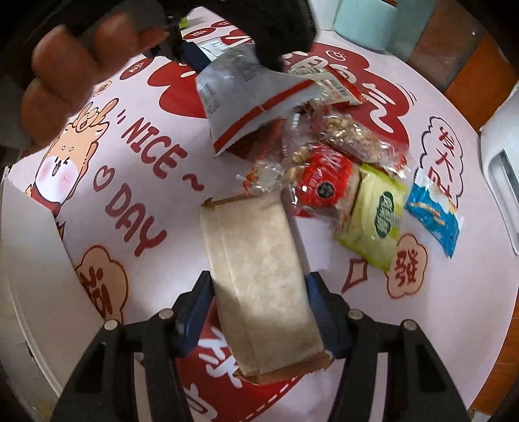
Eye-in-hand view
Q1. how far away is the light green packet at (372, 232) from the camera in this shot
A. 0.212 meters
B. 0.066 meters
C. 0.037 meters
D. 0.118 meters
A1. D. 0.118 meters

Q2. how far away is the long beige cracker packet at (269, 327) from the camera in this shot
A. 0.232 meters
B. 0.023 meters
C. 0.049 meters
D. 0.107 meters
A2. D. 0.107 meters

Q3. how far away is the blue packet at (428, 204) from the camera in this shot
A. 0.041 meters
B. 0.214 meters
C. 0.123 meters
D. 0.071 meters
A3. C. 0.123 meters

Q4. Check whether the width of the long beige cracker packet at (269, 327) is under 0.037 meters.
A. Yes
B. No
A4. B. No

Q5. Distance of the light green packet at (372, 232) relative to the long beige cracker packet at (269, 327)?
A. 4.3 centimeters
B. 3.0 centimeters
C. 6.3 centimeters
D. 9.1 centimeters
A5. D. 9.1 centimeters

